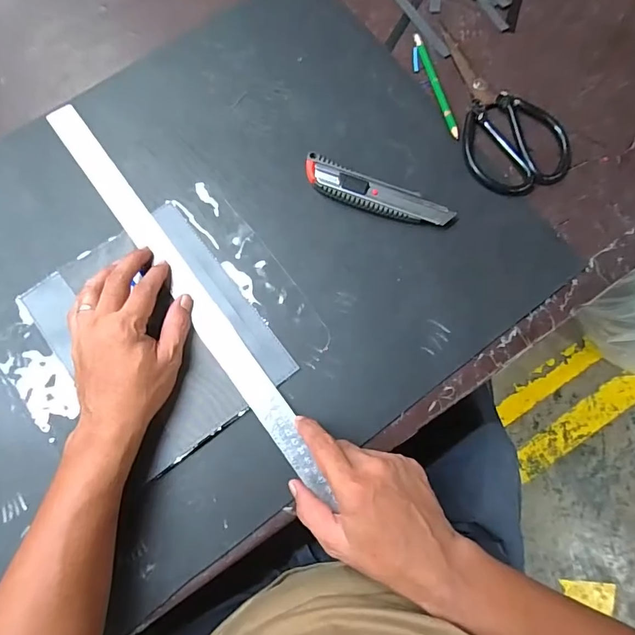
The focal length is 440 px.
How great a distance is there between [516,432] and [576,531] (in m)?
0.275

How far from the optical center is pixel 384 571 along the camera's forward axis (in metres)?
0.315

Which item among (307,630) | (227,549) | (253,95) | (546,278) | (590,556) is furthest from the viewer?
(590,556)

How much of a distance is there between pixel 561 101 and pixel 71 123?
0.539 metres

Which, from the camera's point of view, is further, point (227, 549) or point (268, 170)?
point (268, 170)

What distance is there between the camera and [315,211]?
1.472ft

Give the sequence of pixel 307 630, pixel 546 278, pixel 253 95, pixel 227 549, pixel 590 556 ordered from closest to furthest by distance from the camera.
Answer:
pixel 307 630, pixel 227 549, pixel 546 278, pixel 253 95, pixel 590 556

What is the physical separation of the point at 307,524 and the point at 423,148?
0.383 metres

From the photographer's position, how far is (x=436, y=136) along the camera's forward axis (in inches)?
18.32

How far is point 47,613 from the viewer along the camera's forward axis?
300 millimetres

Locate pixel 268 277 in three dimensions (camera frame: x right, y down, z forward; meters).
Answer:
(-0.049, -0.040, 0.432)

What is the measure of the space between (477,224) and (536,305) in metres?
0.100

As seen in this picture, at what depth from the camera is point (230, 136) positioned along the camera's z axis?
18.44 inches

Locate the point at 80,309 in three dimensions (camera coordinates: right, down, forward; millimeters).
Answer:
(-210, -7, 387)

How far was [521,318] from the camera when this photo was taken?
16.72 inches

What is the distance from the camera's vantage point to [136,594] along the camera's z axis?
0.371 m

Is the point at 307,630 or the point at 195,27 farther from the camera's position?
the point at 195,27

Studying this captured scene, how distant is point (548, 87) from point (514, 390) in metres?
0.887

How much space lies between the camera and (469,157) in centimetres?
46.2

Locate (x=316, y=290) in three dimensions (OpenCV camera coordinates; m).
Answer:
(-0.001, -0.026, 0.430)

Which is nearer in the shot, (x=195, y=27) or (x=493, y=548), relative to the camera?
(x=493, y=548)

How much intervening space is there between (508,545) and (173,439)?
0.364 meters

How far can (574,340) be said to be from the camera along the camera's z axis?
3.984ft
